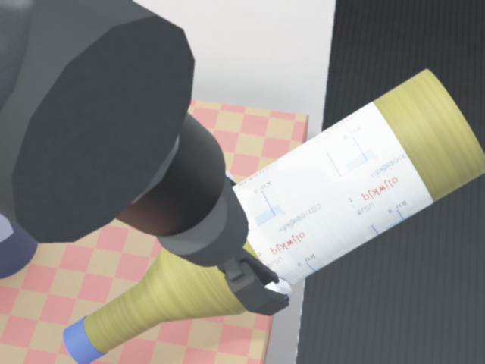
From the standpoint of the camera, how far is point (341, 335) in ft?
5.05

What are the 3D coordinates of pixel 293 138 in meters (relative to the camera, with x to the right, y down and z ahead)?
(0.045, -0.038, 0.699)

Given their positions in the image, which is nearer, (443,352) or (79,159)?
(79,159)

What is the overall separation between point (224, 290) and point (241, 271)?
0.298 feet

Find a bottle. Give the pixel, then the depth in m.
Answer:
[309, 209], 0.493 m

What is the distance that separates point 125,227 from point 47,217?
0.38 metres

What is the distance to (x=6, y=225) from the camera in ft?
1.88

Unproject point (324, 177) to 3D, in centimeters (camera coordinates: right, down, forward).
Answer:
(5.1, -0.3, 49.2)

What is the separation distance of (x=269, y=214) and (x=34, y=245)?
219mm

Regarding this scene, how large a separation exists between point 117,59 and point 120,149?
1.58 inches

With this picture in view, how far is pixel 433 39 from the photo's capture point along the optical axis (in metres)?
2.01

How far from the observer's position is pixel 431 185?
0.49 m

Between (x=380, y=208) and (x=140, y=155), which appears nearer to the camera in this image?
(x=140, y=155)

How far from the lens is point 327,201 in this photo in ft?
1.61

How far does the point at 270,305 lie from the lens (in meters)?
0.44

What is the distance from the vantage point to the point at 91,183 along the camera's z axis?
0.28 m

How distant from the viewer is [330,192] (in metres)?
0.49
